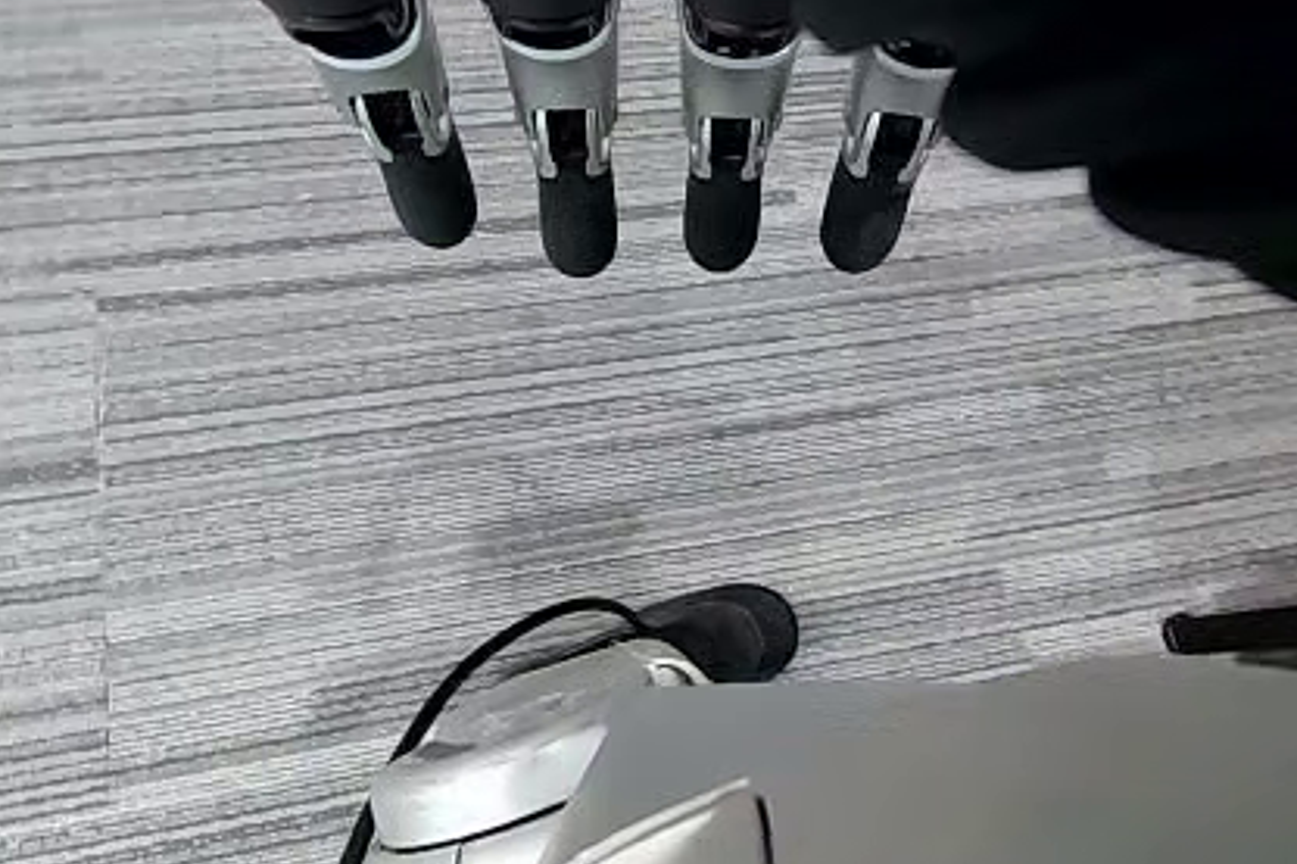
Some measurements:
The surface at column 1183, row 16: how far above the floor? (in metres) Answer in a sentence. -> Measured up from the floor, the surface at column 1183, row 16 is at 0.563 m.
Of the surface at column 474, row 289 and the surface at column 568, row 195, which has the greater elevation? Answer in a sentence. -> The one that's higher is the surface at column 568, row 195.
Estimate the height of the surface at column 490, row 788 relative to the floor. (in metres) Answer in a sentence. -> The surface at column 490, row 788 is 0.307 m above the floor.
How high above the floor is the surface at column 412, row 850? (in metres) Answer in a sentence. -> Measured up from the floor, the surface at column 412, row 850 is at 0.300 m.
